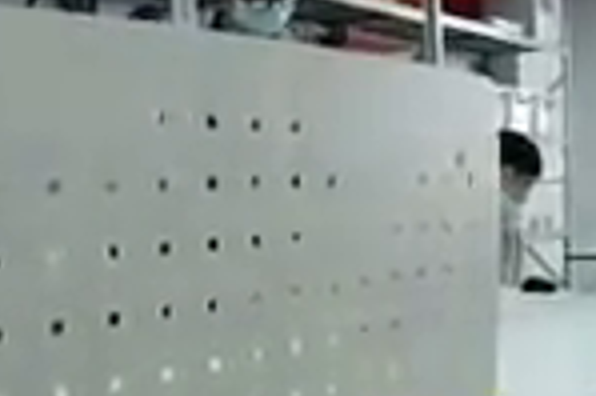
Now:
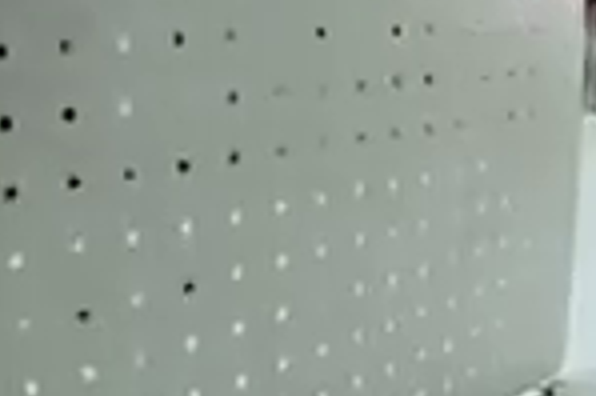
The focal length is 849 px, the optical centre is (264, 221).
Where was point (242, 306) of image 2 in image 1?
out of view
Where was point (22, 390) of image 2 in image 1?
out of view
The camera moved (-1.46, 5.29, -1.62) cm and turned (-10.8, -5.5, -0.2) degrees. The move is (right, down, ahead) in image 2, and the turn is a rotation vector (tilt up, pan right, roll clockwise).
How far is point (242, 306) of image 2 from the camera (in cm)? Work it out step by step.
In image 1: out of view, so can't triangulate
Depth ≈ 37.8 cm
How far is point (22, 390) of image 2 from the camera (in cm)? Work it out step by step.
In image 1: out of view, so can't triangulate
Depth ≈ 31.4 cm
